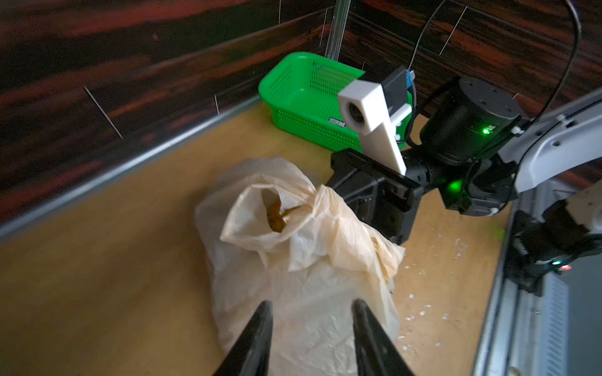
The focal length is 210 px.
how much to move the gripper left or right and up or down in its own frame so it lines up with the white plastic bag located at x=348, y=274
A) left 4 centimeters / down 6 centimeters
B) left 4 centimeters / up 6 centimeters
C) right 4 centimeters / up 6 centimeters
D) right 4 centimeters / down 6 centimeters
D
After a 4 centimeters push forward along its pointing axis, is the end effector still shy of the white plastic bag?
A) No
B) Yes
B
